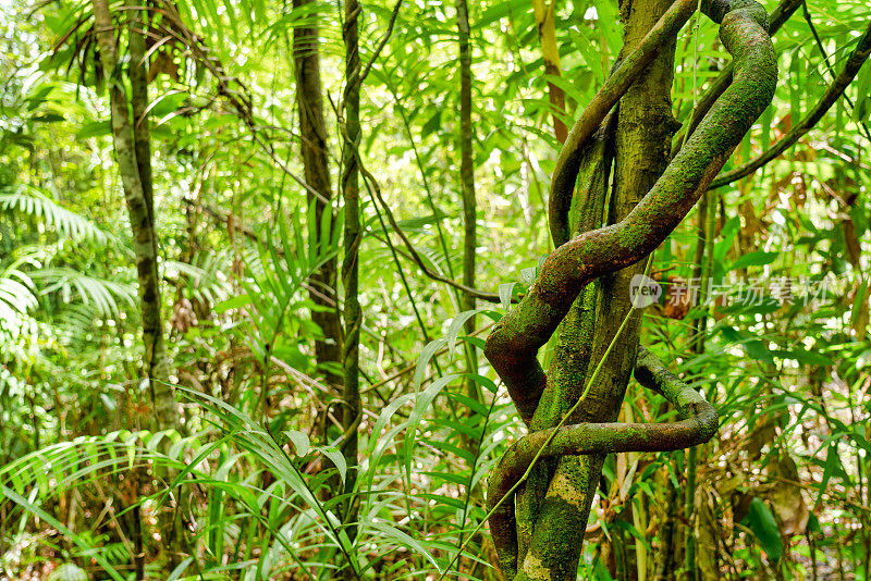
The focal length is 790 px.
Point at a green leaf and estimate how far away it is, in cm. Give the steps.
Position in the image: (403, 540)
Opposite edges: (369, 521), (441, 569)
Apparent size = sqrt((441 - 369)^2 + (569 - 521)^2) = 87 px
Real size ≈ 16.0 cm
Distance = focal length * real size / apparent size = 790 * 16.0 / 87 = 145.3 cm
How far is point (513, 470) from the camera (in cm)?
111.7
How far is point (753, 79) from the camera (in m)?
0.959
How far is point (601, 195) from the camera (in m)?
1.118
